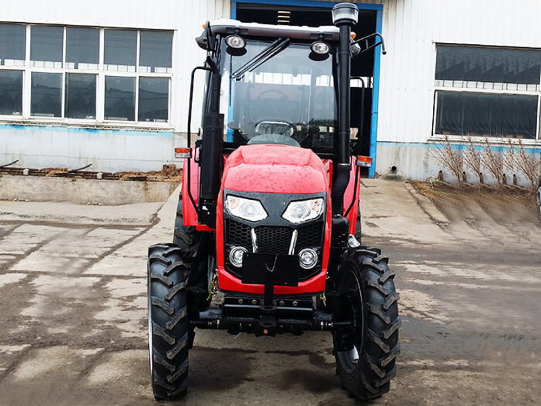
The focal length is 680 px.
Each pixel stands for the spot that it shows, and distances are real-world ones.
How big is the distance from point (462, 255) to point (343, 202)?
16.4 ft

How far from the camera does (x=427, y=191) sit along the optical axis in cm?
1384

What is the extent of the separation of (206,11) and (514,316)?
33.2ft

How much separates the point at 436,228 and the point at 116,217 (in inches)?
214

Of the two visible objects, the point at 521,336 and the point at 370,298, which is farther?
the point at 521,336

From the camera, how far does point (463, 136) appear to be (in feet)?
48.5

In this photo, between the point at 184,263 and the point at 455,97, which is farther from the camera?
the point at 455,97

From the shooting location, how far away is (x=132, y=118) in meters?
14.8

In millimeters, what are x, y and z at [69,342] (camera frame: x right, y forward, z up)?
(-1561, 5297, -1086)

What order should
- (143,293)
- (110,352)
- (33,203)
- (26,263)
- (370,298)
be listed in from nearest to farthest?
(370,298) < (110,352) < (143,293) < (26,263) < (33,203)

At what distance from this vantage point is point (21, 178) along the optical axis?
14078mm

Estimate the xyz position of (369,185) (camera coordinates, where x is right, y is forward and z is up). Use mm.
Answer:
(2032, 13961, 349)

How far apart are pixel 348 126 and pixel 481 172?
404 inches

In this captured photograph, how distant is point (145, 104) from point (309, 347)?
10.4m

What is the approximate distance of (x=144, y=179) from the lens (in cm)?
1422

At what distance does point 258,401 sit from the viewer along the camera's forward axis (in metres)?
4.29

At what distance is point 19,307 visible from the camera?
624 centimetres

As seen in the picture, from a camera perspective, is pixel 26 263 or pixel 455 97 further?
pixel 455 97

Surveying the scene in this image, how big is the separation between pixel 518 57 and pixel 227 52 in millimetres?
11331

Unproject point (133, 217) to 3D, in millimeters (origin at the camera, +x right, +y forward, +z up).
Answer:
(-2344, 11703, -246)

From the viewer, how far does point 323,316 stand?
4.35 meters

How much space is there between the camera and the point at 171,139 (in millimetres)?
14594

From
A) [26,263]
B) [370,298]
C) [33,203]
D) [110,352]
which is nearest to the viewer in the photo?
[370,298]
